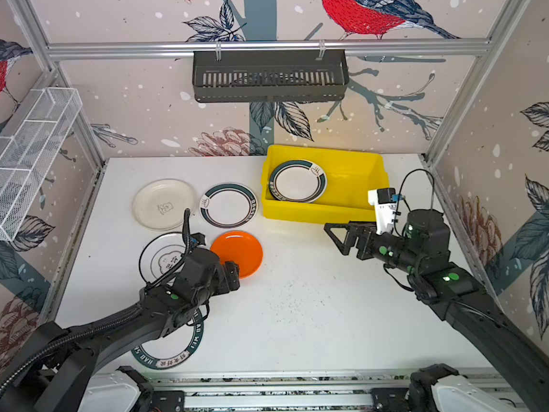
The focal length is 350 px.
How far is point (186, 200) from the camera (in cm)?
113.2
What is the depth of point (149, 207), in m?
1.110
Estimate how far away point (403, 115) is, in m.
1.172
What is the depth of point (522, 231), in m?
0.856
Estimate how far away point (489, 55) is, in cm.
97.0
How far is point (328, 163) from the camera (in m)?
1.161
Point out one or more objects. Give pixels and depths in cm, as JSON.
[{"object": "small green rimmed plate", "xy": [226, 205], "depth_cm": 111.0}]
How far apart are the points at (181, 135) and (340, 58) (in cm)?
58.5
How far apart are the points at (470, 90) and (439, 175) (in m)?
0.325
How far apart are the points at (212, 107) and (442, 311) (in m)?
0.869
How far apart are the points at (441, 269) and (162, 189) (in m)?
0.830
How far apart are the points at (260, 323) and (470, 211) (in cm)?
73.1
